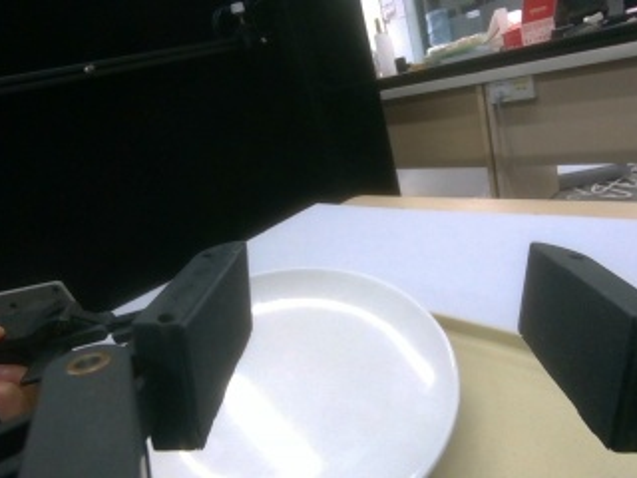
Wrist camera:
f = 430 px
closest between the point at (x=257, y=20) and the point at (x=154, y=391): the point at (x=154, y=391)
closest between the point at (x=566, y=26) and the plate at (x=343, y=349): the plate at (x=343, y=349)
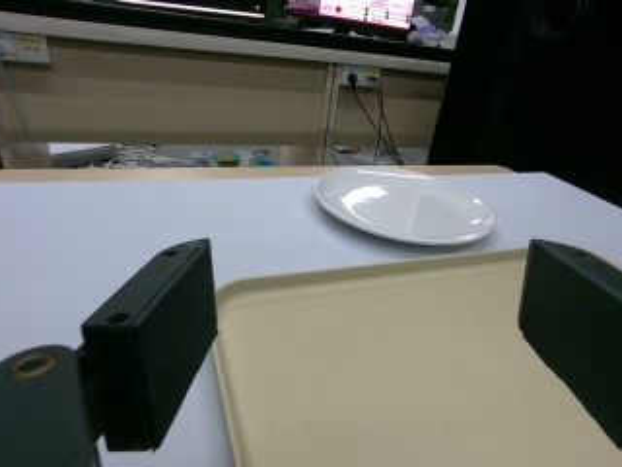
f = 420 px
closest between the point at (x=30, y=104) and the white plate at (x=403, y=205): the white plate at (x=403, y=205)
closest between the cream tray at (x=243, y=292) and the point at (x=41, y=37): the cream tray at (x=243, y=292)
